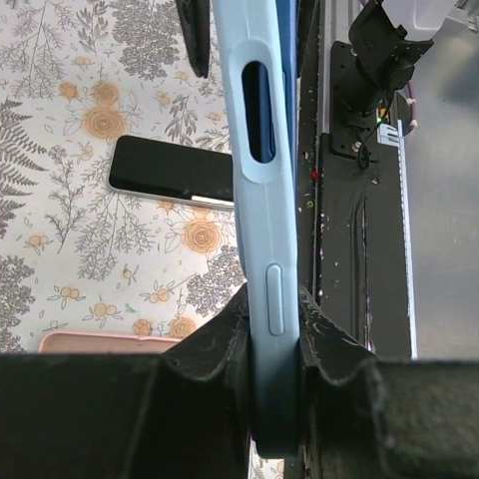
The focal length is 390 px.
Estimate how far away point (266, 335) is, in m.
0.091
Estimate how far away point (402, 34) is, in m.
0.417
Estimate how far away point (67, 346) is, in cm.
35.6
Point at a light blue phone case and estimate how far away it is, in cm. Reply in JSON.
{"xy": [244, 22], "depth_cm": 7.4}
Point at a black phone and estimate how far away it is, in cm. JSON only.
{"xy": [148, 167], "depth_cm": 43.3}
